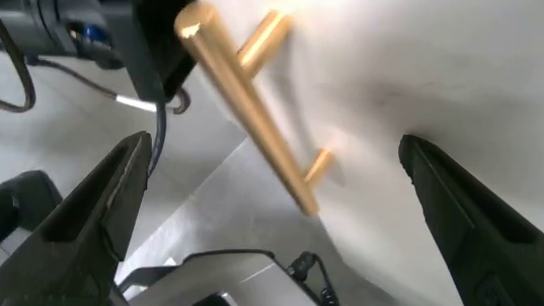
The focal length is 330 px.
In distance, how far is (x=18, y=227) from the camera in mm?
362

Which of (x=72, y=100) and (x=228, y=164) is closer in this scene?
(x=72, y=100)

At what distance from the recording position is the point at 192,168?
82.1cm

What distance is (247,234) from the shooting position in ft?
2.55

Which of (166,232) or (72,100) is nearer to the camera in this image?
(72,100)

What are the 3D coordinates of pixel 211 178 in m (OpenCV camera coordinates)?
(-0.162, 0.069, 0.871)

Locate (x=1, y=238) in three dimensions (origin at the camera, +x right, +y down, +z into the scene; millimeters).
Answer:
(-301, 95, 348)

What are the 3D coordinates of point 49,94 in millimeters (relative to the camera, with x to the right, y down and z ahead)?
(-366, -96, 519)

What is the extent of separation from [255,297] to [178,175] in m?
0.41

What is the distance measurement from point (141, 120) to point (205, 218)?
304 millimetres

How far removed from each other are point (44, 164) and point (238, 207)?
0.42m

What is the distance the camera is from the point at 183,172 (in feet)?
2.64

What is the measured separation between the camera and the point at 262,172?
840 mm

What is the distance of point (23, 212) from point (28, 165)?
0.23 metres

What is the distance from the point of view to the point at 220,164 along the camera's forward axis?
2.884 feet

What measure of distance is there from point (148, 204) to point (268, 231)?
11.78 inches

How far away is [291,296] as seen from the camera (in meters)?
0.49

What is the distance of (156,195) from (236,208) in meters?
0.20

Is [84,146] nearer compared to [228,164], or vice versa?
[84,146]

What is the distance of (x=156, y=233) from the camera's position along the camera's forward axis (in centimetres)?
84.4

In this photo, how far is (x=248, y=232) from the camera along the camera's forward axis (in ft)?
2.55
